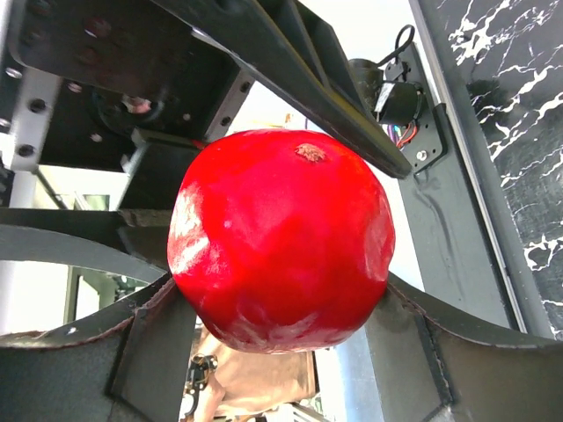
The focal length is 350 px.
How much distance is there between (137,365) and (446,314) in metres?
0.07

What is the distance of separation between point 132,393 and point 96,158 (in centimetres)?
12.9

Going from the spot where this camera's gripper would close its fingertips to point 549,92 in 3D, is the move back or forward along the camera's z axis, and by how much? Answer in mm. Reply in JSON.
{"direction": "forward", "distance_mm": 186}

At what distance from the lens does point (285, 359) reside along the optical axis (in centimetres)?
113.1

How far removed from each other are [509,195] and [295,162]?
37.7cm

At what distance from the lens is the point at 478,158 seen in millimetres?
414

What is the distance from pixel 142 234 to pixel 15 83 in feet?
0.24

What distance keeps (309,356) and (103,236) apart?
43.88 inches

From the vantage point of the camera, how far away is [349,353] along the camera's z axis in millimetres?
697

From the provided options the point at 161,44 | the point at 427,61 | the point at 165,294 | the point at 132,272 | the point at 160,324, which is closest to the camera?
the point at 160,324

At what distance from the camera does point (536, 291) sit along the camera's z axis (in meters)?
0.35

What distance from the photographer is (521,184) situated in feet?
1.19

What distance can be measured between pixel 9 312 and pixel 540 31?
404.4 cm

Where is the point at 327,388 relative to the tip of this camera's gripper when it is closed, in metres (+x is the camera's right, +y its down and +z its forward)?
(0.102, 0.389, 0.656)

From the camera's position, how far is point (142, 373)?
0.07 m

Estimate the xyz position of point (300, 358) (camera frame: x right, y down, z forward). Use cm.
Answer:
(5.1, 47.7, 114.1)

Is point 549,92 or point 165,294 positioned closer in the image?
point 165,294

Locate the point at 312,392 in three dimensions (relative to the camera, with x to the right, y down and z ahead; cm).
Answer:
(9.3, 59.6, 114.8)

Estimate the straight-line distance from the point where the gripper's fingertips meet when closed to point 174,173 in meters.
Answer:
0.07

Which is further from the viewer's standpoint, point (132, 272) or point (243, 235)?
point (132, 272)

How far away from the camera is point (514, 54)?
1.213ft

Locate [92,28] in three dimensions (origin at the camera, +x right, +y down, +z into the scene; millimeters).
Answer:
(-60, -58, 107)

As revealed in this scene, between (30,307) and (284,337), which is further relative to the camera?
(30,307)

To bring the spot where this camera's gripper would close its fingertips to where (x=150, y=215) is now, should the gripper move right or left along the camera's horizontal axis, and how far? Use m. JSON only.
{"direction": "left", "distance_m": 0.066}

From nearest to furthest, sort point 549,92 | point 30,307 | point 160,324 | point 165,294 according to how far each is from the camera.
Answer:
point 160,324, point 165,294, point 549,92, point 30,307

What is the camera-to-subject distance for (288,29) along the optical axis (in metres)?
0.13

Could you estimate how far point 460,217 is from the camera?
1.442ft
